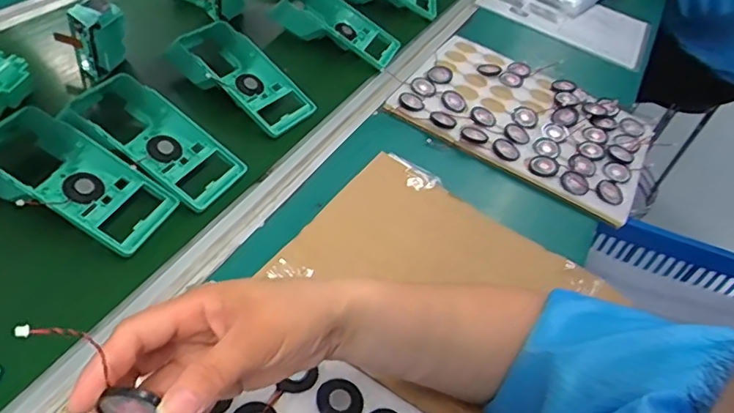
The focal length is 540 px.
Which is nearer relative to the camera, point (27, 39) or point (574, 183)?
point (574, 183)

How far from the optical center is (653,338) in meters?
0.335

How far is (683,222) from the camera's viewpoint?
1849 mm

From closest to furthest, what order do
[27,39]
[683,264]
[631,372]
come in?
[631,372] → [683,264] → [27,39]

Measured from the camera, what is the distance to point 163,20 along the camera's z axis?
86.5cm

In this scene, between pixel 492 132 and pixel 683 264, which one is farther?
pixel 683 264

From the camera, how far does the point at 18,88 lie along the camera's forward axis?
23.17 inches

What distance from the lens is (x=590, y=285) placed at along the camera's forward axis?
575mm

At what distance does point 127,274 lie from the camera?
0.507 metres

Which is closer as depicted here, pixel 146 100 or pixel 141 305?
pixel 141 305

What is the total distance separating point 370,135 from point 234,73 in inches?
7.95

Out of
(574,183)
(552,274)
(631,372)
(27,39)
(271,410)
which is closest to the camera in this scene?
(631,372)

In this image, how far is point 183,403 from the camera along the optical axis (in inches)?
10.07

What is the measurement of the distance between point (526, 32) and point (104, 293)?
0.841m

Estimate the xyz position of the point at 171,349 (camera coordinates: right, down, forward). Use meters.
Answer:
(-0.108, 0.079, 0.299)

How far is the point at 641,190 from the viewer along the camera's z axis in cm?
179.3

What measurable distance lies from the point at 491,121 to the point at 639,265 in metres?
0.504

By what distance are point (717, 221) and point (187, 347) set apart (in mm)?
1979

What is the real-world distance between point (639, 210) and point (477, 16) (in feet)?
3.815

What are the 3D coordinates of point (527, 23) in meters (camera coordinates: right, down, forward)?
(0.300, -0.342, 1.020)

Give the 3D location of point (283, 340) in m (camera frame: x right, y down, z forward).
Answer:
(-0.043, 0.069, 0.282)

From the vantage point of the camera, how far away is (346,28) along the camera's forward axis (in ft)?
2.779

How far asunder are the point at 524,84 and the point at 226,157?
48.6 centimetres
